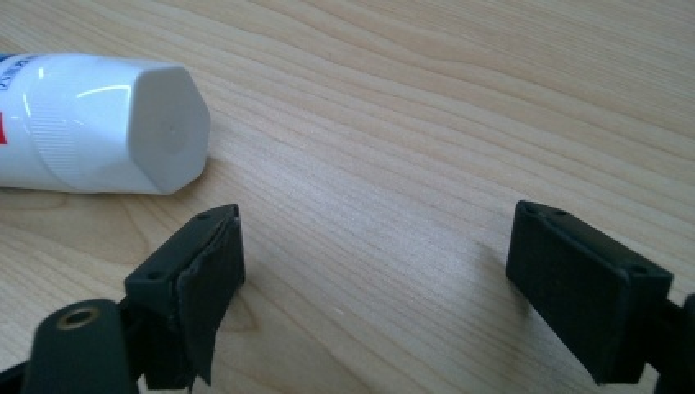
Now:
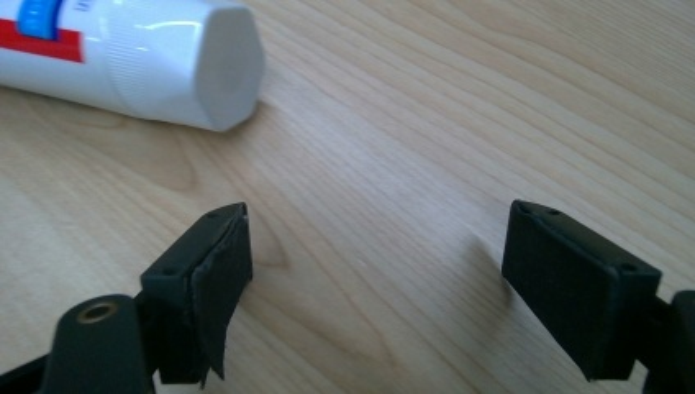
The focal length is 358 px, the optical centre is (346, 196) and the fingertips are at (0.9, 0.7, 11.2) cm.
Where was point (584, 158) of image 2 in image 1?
[544, 166]
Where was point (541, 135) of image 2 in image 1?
[498, 149]
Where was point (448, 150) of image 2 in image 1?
[409, 178]
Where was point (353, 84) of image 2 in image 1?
[304, 127]
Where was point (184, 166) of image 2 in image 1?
[135, 237]
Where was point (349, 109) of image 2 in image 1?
[304, 152]
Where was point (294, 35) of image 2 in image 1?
[238, 88]
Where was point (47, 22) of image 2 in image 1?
out of view
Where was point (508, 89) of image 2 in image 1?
[458, 110]
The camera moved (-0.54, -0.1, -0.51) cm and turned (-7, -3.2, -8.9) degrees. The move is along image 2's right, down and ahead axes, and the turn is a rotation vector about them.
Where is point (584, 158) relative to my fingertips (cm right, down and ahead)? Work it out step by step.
In image 1: (544, 166)
Lens distortion: small
With the camera's turn undone = (544, 166) rotated by (7, 3.2, 8.9) degrees = (580, 154)
Disparity in x = 580 - 584 = -4 px, too small to triangulate
Estimated depth ≈ 12.5 cm
Right of the camera = (x - centre x) * depth / focal length = (584 - 346) * 12.5 / 358 = 8.3 cm
Down from the camera = (y - centre y) * depth / focal length = (158 - 196) * 12.5 / 358 = -1.3 cm
Offset = (right, down, depth) - fingertips = (8.3, -1.3, 12.5) - (0.9, 0.7, 11.2) = (7.4, -2.0, 1.3) cm
If I closed now, would that point be between the fingertips? no
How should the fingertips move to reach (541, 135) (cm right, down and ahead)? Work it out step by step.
In image 1: (498, 149)
Lens distortion: small
With the camera's turn undone = (498, 149) rotated by (7, 3.2, 8.9) degrees = (535, 129)
Disparity in x = 535 - 541 = -6 px, too small to triangulate
Estimated depth ≈ 12.8 cm
Right of the camera = (x - centre x) * depth / focal length = (541 - 346) * 12.8 / 358 = 7.0 cm
Down from the camera = (y - centre y) * depth / focal length = (135 - 196) * 12.8 / 358 = -2.2 cm
Offset = (right, down, depth) - fingertips = (7.0, -2.2, 12.8) - (0.9, 0.7, 11.2) = (6.1, -2.9, 1.6) cm
If I closed now, would that point be between the fingertips? no
